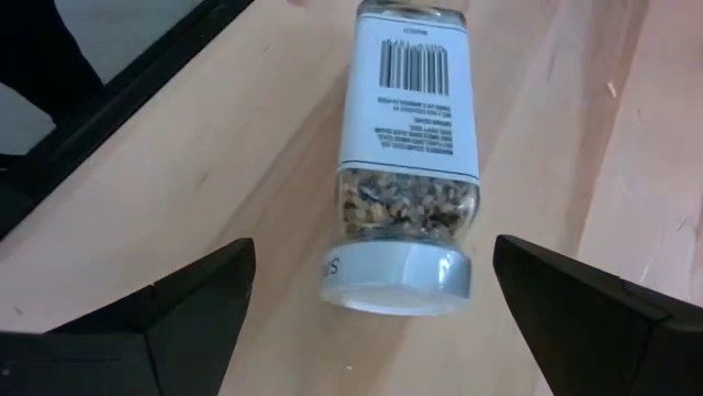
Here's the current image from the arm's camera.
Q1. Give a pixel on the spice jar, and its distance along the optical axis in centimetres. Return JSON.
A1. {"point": [406, 165], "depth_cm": 10}

